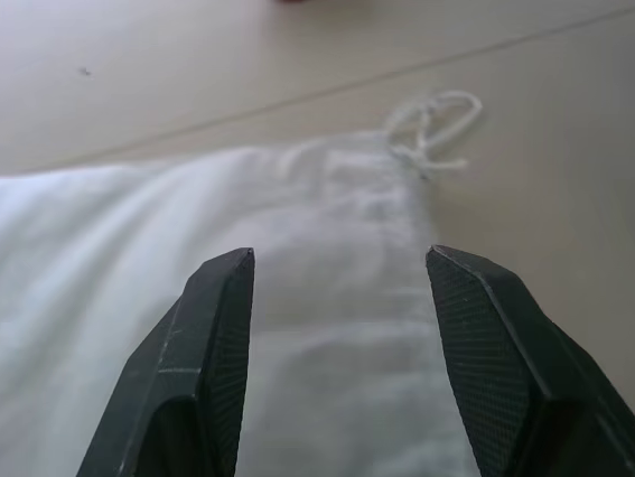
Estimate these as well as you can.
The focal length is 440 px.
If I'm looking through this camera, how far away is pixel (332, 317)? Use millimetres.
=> 152
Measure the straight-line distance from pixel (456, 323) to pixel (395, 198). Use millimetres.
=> 113
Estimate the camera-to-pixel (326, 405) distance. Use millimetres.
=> 131
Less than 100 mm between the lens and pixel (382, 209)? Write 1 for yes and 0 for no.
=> 0
